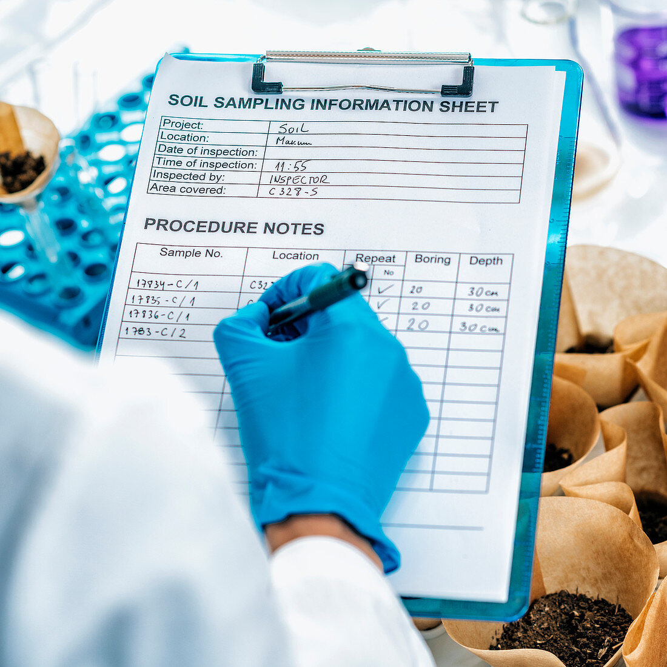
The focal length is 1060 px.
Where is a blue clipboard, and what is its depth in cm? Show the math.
Location: (541, 338)
Opposite edges: (469, 57), (521, 613)
Size in the image = √((521 − 469)² + (613 − 57)²) = 558 px
Real size ≈ 28.3 cm
Depth = focal length × real size / size in the image = 1060 × 28.3 / 558 = 53.8 cm
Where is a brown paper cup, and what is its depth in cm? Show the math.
Location: (570, 427)
Opposite edges: (552, 494), (575, 385)
Size in the image = √((575 − 552)² + (494 − 385)²) = 111 px
Real size ≈ 7.3 cm
Depth = focal length × real size / size in the image = 1060 × 7.3 / 111 = 69.7 cm
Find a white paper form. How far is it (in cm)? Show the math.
Location: (384, 217)
Opposite edges: (168, 57), (508, 585)
Size in the image = √((508 − 168)² + (585 − 57)²) = 628 px
Real size ≈ 34.0 cm
Depth = focal length × real size / size in the image = 1060 × 34.0 / 628 = 57.4 cm
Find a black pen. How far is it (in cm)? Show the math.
Location: (321, 296)
Opposite edges: (268, 325), (367, 269)
Size in the image = √((367 − 268)² + (325 − 269)²) = 114 px
Real size ≈ 5.4 cm
Depth = focal length × real size / size in the image = 1060 × 5.4 / 114 = 50.2 cm
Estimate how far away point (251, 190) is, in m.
0.59
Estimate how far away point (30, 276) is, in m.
0.81
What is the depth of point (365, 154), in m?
0.59
